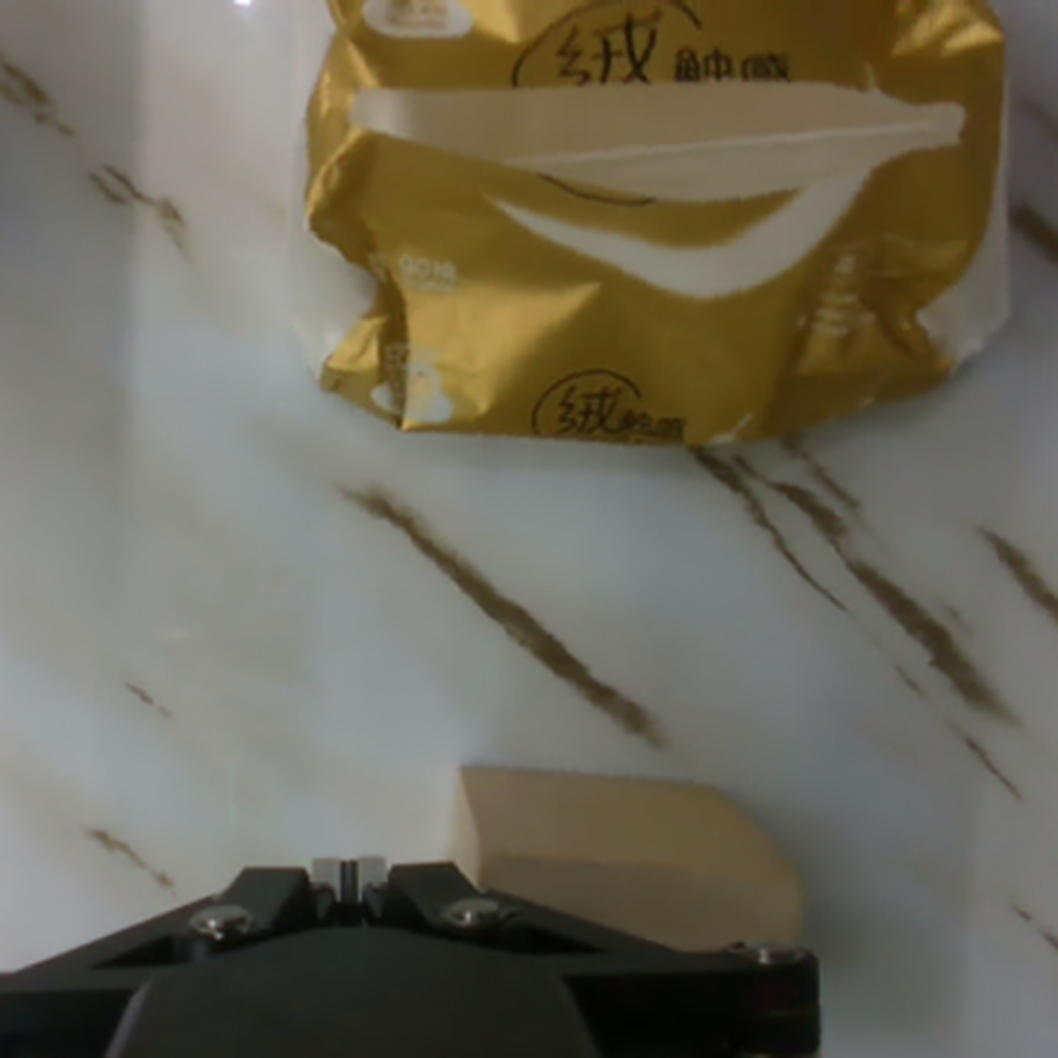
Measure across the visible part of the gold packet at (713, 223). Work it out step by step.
Actual size ~ 12.9 cm
Endpoints: (310, 223), (1003, 223)
Size in pixels = 1003 - 310 = 693 px
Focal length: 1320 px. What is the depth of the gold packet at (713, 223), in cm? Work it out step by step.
Distance from the camera = focal length * actual size / size in pixels = 1320 * 12.9 / 693 = 24.6 cm
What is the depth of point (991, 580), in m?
0.295
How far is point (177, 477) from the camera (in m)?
0.293
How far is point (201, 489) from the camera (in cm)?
29.4
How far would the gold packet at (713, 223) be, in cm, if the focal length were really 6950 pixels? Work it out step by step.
Distance from the camera = focal length * actual size / size in pixels = 6950 * 12.9 / 693 = 129.4 cm
